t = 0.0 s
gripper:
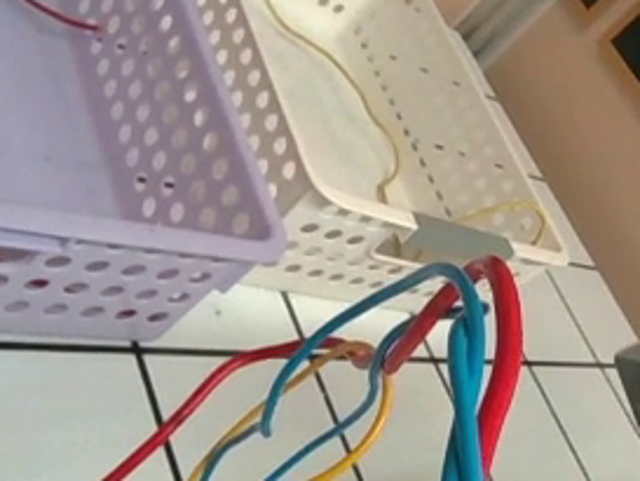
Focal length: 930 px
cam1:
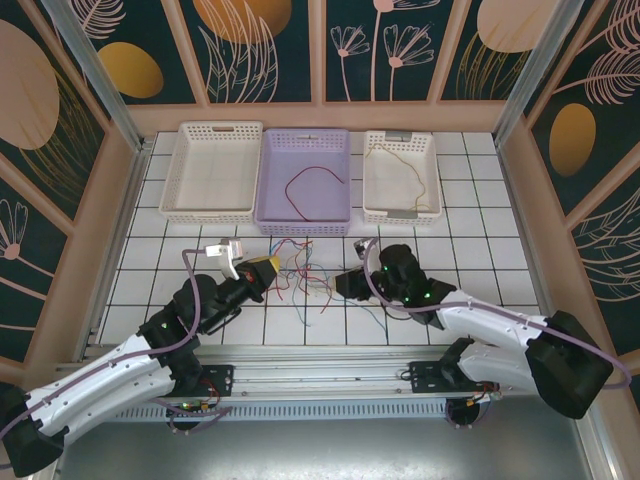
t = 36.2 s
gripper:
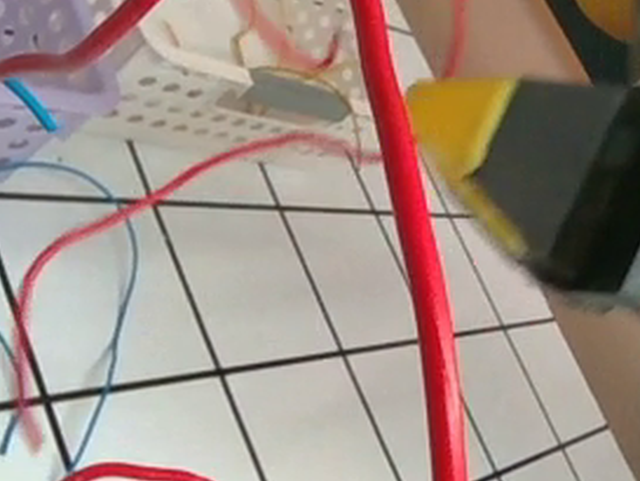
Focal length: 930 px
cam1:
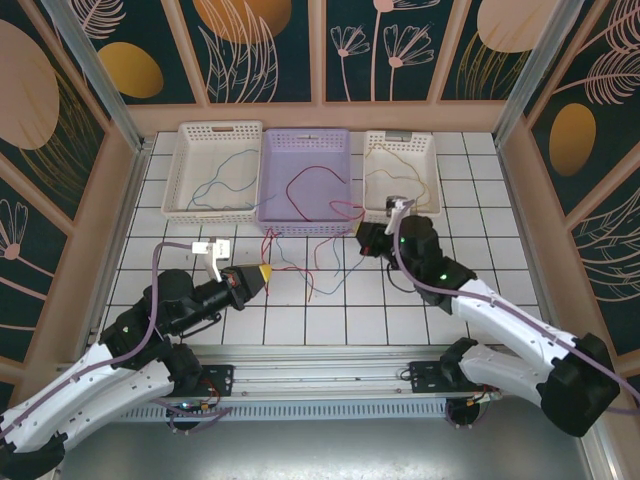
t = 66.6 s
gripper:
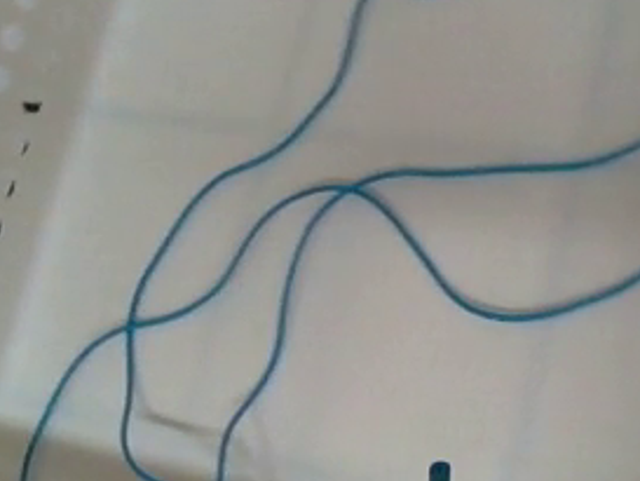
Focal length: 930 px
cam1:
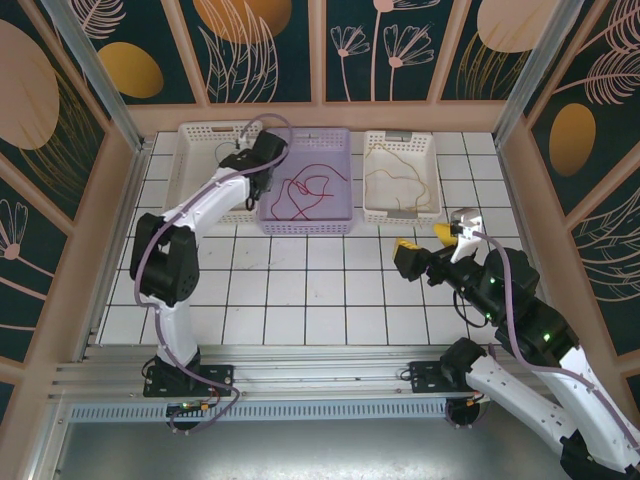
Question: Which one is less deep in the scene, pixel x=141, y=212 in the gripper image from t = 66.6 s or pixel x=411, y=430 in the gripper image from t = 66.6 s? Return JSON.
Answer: {"answer": "pixel x=411, y=430 in the gripper image from t = 66.6 s"}

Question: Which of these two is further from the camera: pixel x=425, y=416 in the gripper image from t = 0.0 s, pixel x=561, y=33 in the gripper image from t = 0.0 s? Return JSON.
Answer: {"answer": "pixel x=561, y=33 in the gripper image from t = 0.0 s"}

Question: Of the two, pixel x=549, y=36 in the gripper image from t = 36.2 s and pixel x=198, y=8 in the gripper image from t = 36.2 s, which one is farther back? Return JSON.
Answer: {"answer": "pixel x=549, y=36 in the gripper image from t = 36.2 s"}

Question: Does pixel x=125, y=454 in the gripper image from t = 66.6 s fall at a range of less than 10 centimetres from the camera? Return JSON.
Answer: {"answer": false}

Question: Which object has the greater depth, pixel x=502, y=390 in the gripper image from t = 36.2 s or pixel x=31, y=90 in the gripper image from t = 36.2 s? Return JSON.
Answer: {"answer": "pixel x=502, y=390 in the gripper image from t = 36.2 s"}

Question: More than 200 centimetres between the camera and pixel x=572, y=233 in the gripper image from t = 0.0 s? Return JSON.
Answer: {"answer": false}

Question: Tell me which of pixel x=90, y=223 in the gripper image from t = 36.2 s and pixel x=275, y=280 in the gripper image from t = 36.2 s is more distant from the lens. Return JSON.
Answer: {"answer": "pixel x=275, y=280 in the gripper image from t = 36.2 s"}

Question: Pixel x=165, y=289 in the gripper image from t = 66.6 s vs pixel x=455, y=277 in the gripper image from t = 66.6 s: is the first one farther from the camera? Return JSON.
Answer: {"answer": true}

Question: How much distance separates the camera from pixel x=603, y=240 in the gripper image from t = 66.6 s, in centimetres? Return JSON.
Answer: {"answer_cm": 24.1}

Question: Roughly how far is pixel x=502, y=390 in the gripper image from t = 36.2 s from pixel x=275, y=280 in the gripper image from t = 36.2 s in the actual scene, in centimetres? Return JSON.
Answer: {"answer_cm": 21.2}

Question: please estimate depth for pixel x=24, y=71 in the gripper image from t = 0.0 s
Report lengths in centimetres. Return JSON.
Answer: {"answer_cm": 45.9}

